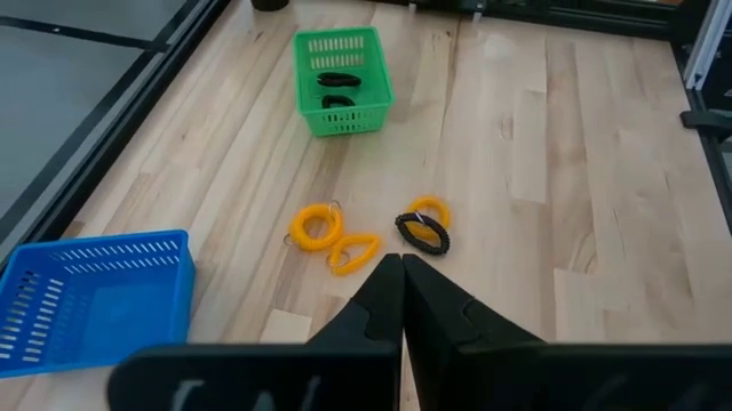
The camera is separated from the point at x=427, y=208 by 16.7 inches.
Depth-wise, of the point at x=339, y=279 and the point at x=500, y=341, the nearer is the point at x=500, y=341.
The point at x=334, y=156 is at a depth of 18.2 inches.
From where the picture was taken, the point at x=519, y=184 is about 17.5 inches away.
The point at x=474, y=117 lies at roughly 19.7 inches from the camera.
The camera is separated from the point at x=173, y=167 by 17.8 inches.
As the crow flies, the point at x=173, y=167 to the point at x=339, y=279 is 10.0 inches.
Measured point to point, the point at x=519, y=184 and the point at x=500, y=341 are 16.6 inches apart.
